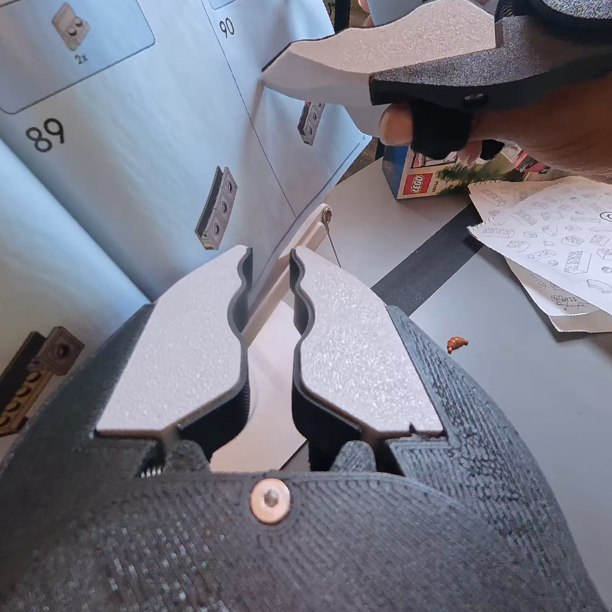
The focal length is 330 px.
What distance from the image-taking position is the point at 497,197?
415 mm

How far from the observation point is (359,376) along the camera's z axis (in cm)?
7.8

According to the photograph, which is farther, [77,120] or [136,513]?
[77,120]

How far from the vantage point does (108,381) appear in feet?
0.230

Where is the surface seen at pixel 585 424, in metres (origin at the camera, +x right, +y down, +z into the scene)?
(0.212, 0.087, 0.293)

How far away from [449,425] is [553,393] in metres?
0.294

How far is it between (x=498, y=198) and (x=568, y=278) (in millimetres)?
135

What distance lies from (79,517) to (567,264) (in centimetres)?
40.2

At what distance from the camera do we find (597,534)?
0.842 ft

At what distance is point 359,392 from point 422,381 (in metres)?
0.015

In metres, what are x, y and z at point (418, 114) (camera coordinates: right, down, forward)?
(0.045, -0.078, 0.132)

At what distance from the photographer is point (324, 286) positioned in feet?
0.342

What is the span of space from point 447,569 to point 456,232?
40.6 cm

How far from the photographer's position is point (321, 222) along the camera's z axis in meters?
0.182

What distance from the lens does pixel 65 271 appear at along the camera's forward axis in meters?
0.088

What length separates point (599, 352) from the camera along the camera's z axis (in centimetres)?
32.4

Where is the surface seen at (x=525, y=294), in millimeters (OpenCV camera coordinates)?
(215, -16, 356)

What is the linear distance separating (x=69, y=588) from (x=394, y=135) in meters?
0.165

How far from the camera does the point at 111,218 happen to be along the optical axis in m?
0.097
